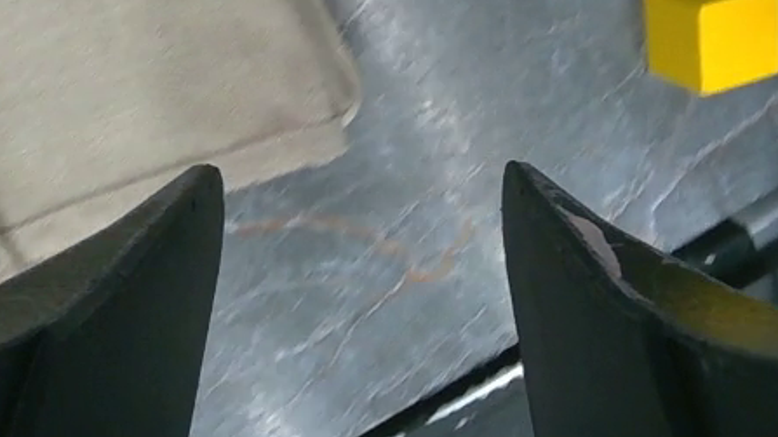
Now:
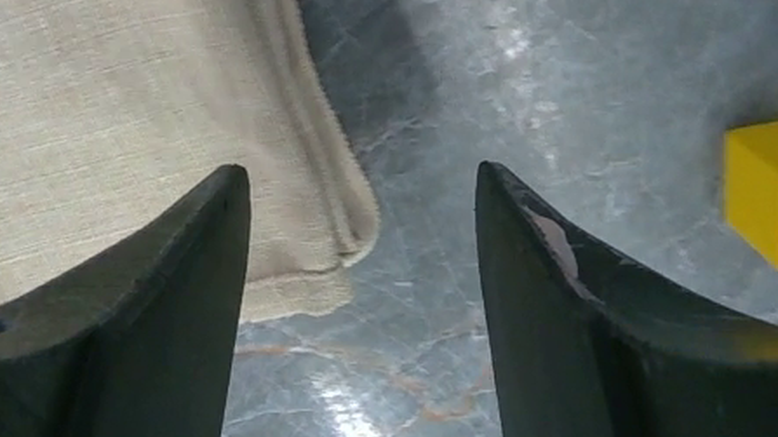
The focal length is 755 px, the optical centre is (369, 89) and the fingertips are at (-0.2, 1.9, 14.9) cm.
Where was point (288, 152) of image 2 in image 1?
[285, 16]
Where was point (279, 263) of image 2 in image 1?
[282, 122]
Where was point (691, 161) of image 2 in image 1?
[619, 18]
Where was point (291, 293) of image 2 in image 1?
[295, 146]
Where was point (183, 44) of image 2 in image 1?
out of view
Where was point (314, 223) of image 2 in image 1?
[309, 81]
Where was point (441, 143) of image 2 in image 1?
[410, 11]
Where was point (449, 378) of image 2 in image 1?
[429, 240]
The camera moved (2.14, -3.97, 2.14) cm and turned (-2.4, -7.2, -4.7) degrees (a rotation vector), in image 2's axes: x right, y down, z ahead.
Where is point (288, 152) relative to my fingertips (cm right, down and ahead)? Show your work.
In image 1: (285, 16)
Lens distortion: small
With the camera's turn undone = (285, 16) rotated by (2.4, 7.2, 4.7) degrees = (387, -18)
Disparity in y = -18 − 152 = -170 px
Pixels from centre = -18 − 89 = -107 px
Depth = (focal length × move down − pixels from centre × move ahead) ÷ disparity = (755 × (-3.97) − (-107) × 2.14) ÷ (-170) = (-2997.35 − (-228.98)) ÷ (-170) = -2768.37 ÷ (-170) = 16.3 cm
Right of the camera = (x − centre x) × depth ÷ focal length = (288 − 369) × 16.3 ÷ 755 = -1.7 cm
Down from the camera = (y − centre y) × depth ÷ focal length = (152 − 89) × 16.3 ÷ 755 = 1.4 cm
From the fingertips = (right, down, depth) − fingertips = (-1.7, 1.4, 16.3) − (-0.2, 1.9, 14.9) = (-1.5, -0.5, 1.4) cm
Would the fingertips close on that exact spot? maybe
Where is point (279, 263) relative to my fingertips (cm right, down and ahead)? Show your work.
In image 1: (282, 122)
Lens distortion: small
With the camera's turn undone = (282, 122) rotated by (2.4, 7.2, 4.7) degrees = (376, 87)
Disparity in y = 87 − 263 = -176 px
Pixels from centre = 87 − 89 = -2 px
Depth = (focal length × move down − pixels from centre × move ahead) ÷ disparity = (755 × (-3.97) − (-2) × 2.14) ÷ (-176) = (-2997.35 − (-4.28)) ÷ (-176) = -2993.07 ÷ (-176) = 17.0 cm
Right of the camera = (x − centre x) × depth ÷ focal length = (279 − 369) × 17.0 ÷ 755 = -2.0 cm
Down from the camera = (y − centre y) × depth ÷ focal length = (263 − 89) × 17.0 ÷ 755 = 3.9 cm
From the fingertips = (right, down, depth) − fingertips = (-2.0, 3.9, 17.0) − (-0.2, 1.9, 14.9) = (-1.8, 2.0, 2.1) cm
Would the fingertips close on that exact spot? no
